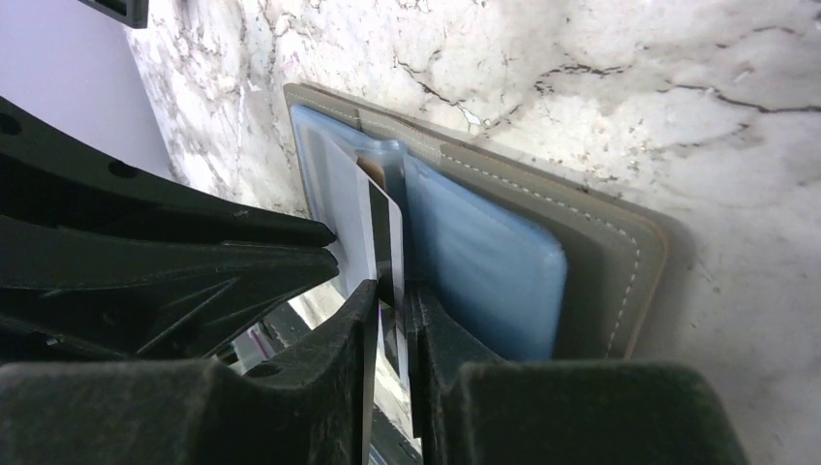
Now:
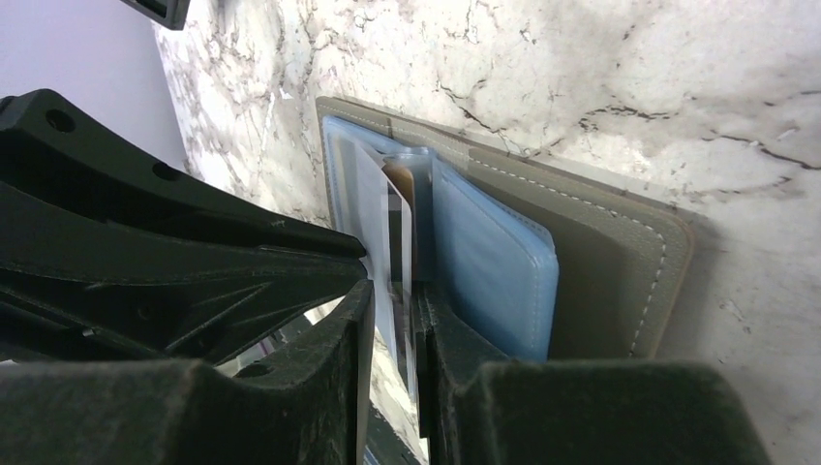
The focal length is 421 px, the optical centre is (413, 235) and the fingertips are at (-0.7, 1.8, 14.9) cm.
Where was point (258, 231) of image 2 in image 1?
[221, 223]
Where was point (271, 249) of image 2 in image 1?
[235, 244]
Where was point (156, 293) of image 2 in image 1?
[119, 296]
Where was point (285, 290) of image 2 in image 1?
[254, 285]
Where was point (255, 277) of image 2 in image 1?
[219, 273]
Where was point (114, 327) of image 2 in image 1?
[79, 334]
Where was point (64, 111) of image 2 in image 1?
[9, 114]
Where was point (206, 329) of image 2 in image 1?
[177, 331]
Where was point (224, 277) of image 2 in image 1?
[185, 275]
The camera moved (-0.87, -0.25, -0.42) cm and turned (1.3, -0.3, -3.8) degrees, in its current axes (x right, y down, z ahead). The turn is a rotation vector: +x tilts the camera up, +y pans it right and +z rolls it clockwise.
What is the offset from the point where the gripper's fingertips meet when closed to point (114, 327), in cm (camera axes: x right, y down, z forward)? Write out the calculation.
Same point in image 1: (79, 334)
Lens distortion: small
With the camera's turn undone = (79, 334) rotated by (-1.3, 0.3, 3.8) degrees = (75, 321)
Shift in x = 75 − 114 = -39 px
Pixels from centre = 75 − 413 = -338 px
Depth = (focal length × move right − pixels from centre × move ahead) ÷ shift = (421 × (-0.87) − (-338) × (-0.42)) ÷ (-39) = (-366.27 − 141.96) ÷ (-39) = -508.23 ÷ (-39) = 13.0 cm
Right of the camera ≈ -9.4 cm
Down from the camera ≈ 2.9 cm
From the fingertips = (right, down, depth) − fingertips = (-9.4, 2.9, 13.0) − (-0.7, 1.8, 14.9) = (-8.7, 1.1, -1.9) cm
Between the fingers? no
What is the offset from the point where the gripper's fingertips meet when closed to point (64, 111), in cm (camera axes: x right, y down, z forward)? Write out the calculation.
Same point in image 1: (9, 114)
Lens distortion: small
With the camera's turn undone = (9, 114) rotated by (-1.3, 0.3, 3.8) degrees = (24, 99)
Shift in x = 24 − 64 = -40 px
Pixels from centre = 24 − 413 = -389 px
Depth = (focal length × move right − pixels from centre × move ahead) ÷ shift = (421 × (-0.87) − (-389) × (-0.42)) ÷ (-40) = (-366.27 − 163.38) ÷ (-40) = -529.65 ÷ (-40) = 13.2 cm
Right of the camera ≈ -11.1 cm
Down from the camera ≈ -3.9 cm
From the fingertips = (right, down, depth) − fingertips = (-11.1, -3.9, 13.2) − (-0.7, 1.8, 14.9) = (-10.4, -5.7, -1.7) cm
Between the fingers? no
